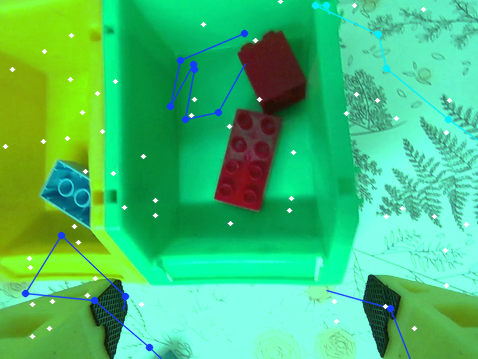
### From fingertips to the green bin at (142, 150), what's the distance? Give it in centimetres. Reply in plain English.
Distance from the fingertips to the green bin at (142, 150): 10.5 centimeters.

